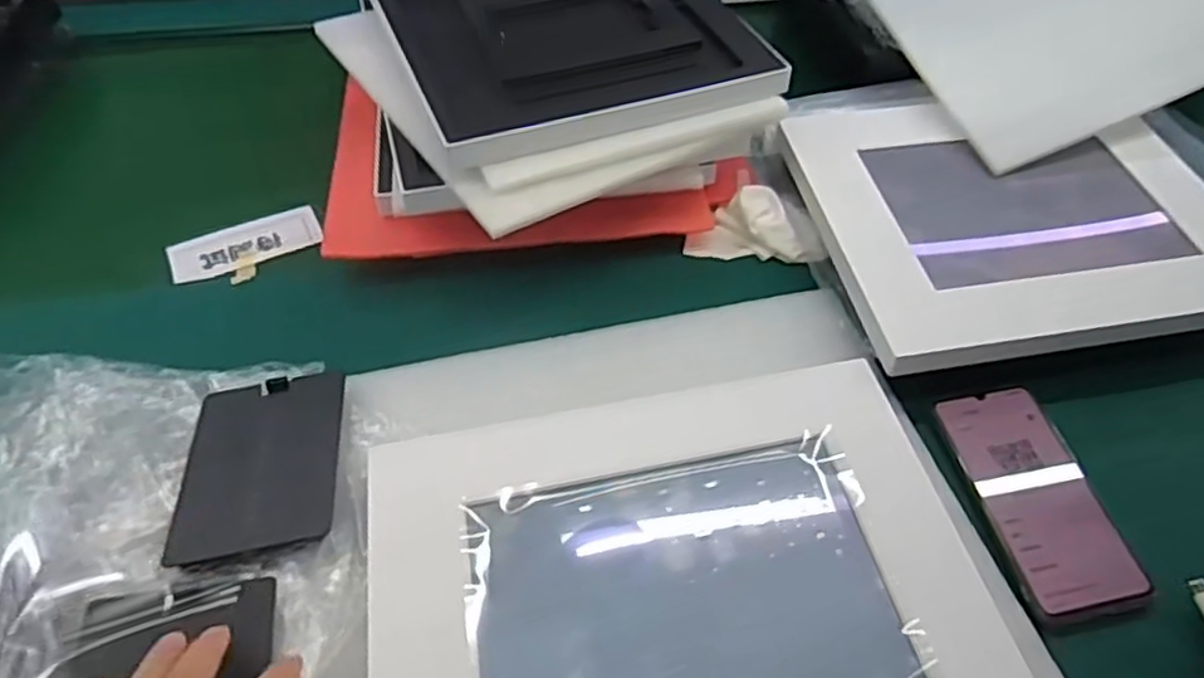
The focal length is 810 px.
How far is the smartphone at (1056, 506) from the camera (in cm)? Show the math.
Edge pixels: (993, 391), (1105, 615)
Real span across the view ≈ 14.8 cm
Span in pixels = √((1105 − 993)² + (615 − 391)²) = 250 px
Distance from the camera = focal length × real span ÷ span in pixels = 810 × 14.8 ÷ 250 = 48.0 cm
